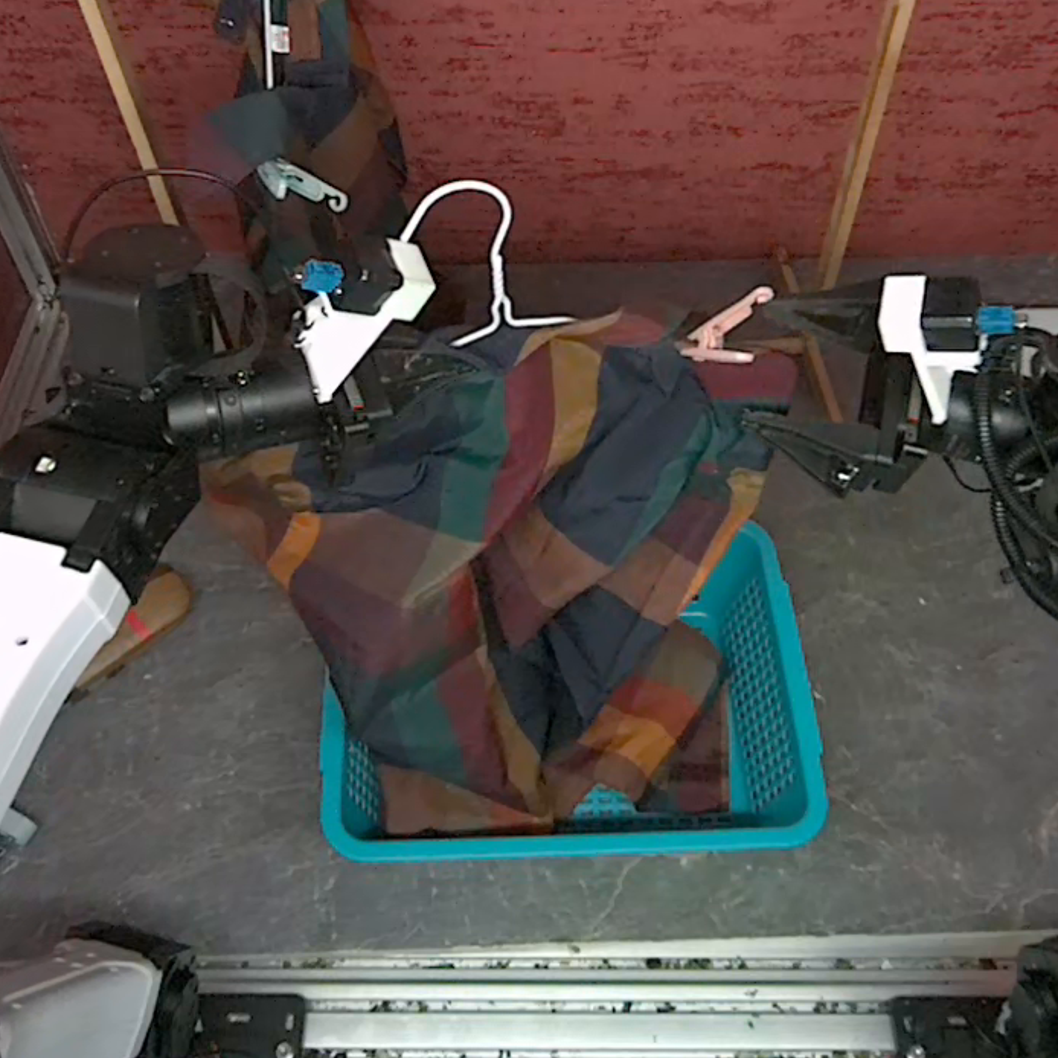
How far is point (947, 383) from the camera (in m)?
0.615
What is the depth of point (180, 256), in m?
0.532
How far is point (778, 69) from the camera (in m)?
1.054
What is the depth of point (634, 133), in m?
1.112
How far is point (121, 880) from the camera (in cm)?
82.8
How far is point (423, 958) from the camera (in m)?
0.820
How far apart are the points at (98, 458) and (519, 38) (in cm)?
65.9
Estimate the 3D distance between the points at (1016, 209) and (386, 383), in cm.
87.9
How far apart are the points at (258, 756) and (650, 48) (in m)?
0.715
